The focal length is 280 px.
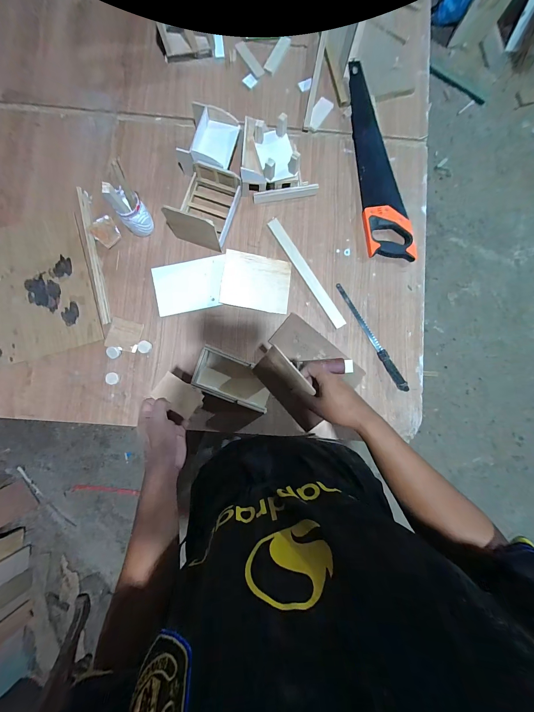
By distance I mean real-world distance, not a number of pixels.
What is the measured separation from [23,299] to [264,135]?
0.691 metres

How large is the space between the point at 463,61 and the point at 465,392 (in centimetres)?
178.4

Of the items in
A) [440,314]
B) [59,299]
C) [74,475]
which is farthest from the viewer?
[440,314]

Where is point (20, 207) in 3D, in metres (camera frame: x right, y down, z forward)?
(-0.611, -0.368, 0.683)

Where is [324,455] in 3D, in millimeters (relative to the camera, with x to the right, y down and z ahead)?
(99, 172, 476)

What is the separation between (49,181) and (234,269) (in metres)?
0.524

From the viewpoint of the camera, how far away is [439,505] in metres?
0.353

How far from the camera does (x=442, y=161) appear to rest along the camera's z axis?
57.77 inches

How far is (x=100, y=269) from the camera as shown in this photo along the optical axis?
2.203 ft

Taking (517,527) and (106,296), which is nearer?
(106,296)

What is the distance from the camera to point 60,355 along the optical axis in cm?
65.2

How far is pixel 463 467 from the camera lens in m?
1.392

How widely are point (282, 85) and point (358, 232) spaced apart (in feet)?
1.463

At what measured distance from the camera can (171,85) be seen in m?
0.718

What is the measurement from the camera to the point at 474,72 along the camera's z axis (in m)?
1.503

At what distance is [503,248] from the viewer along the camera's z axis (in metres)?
1.494

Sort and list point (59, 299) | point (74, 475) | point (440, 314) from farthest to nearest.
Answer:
point (440, 314) > point (74, 475) > point (59, 299)

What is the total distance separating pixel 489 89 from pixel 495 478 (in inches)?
81.71

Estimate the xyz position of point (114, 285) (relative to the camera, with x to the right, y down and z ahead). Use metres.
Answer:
(-0.371, -0.171, 0.671)

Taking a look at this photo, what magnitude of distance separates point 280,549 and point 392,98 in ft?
3.390

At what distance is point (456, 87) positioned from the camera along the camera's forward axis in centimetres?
149.5

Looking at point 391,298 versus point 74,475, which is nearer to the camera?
point 391,298
